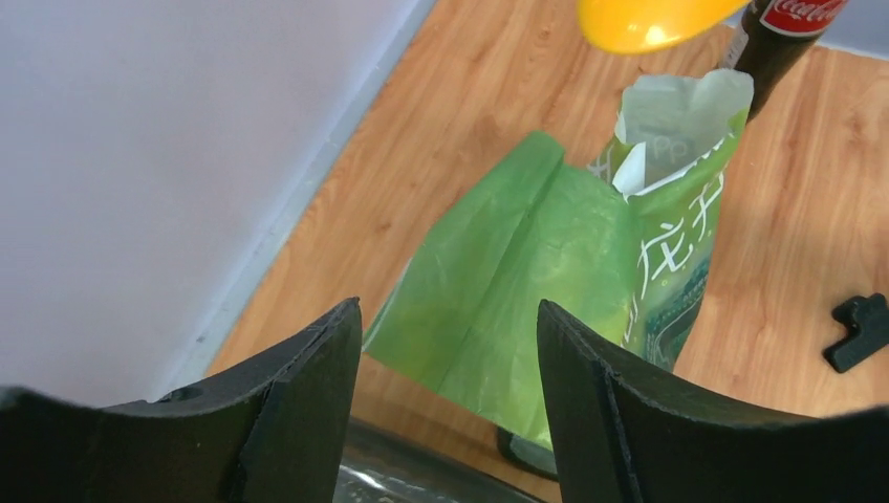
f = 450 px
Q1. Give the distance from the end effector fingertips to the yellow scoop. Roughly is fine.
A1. 4 inches

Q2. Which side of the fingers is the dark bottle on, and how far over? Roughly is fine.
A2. right by 11 inches

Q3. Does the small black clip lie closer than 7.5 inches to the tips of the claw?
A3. no

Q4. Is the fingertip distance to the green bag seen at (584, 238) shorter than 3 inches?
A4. no

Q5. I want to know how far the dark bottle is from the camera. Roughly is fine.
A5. 14 inches

